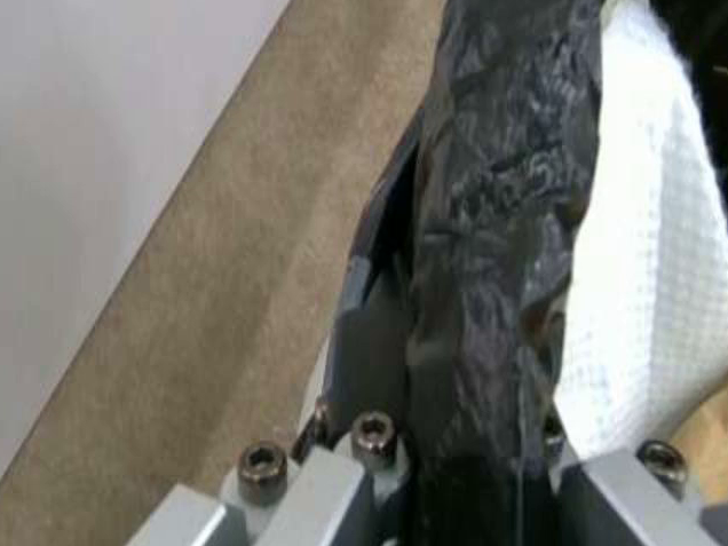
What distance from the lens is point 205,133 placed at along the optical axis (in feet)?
2.10

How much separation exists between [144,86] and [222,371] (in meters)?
0.21

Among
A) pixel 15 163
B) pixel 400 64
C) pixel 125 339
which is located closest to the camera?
pixel 15 163

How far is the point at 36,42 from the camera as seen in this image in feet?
1.18

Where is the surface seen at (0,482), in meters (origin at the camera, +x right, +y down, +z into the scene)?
(-0.307, 0.133, 0.470)

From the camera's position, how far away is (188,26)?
53.5 cm

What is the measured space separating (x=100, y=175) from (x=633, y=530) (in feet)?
1.59

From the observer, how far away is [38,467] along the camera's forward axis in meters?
0.48

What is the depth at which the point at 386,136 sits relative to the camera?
2.321 ft

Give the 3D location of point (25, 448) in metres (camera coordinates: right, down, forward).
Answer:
(-0.294, 0.114, 0.485)

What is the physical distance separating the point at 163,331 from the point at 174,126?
0.15 m

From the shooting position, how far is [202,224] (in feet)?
1.99

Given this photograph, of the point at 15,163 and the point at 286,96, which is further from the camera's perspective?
the point at 286,96

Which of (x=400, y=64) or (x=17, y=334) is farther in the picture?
(x=400, y=64)

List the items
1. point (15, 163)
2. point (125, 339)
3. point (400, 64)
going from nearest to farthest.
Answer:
point (15, 163) < point (125, 339) < point (400, 64)

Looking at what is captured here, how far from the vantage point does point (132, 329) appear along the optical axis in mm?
544

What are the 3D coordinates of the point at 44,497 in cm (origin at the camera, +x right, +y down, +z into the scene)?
(-27.2, 14.4, 47.4)

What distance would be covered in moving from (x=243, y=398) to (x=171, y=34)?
0.26 m

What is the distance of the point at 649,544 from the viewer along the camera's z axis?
72 mm

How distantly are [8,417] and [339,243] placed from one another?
0.34 metres

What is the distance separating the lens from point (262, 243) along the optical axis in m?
0.61

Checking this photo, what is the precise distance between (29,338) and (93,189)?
0.10 meters
